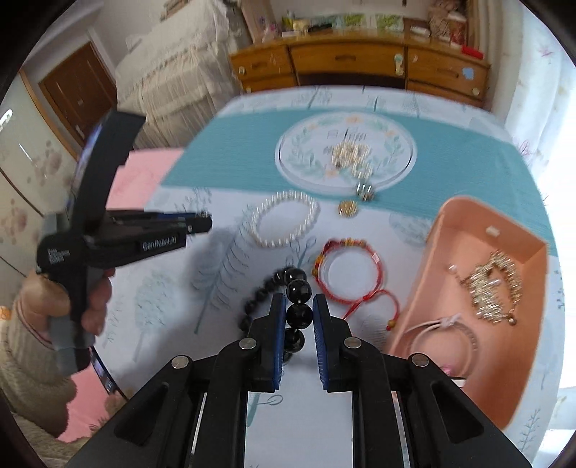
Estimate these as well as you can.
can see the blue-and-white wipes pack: 0.
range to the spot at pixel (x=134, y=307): 23.6 cm.
